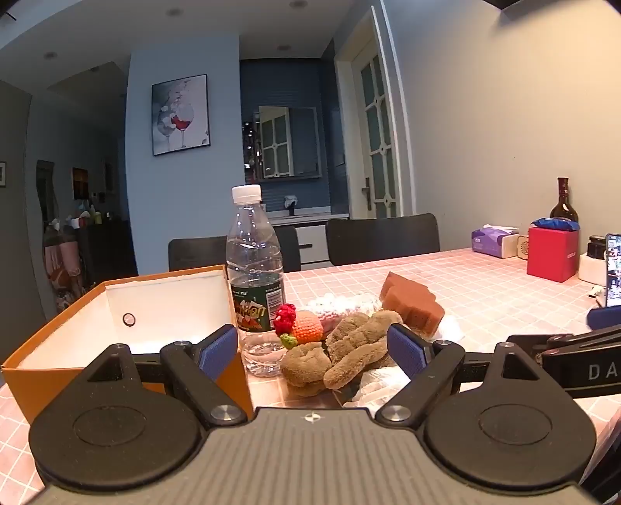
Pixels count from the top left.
Operator: How far away from the viewer does pixel (473, 370) sit, in meters? Answer in JSON.
Robot: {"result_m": 0.09}
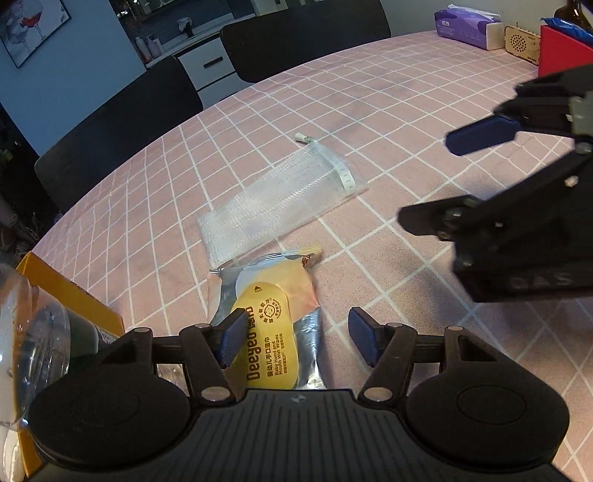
Operator: How far away from the viewer does pixel (159, 162) sit, in meters? Answer in JSON.
Robot: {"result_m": 0.38}
